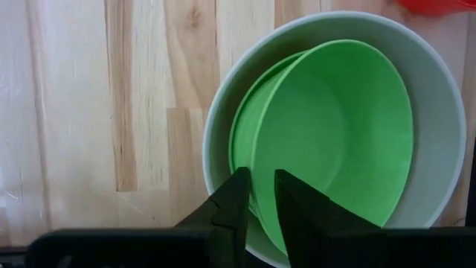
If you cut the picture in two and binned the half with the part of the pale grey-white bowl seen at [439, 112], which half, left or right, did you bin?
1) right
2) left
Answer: 1
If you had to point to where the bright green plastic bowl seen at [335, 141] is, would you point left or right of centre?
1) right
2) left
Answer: 1
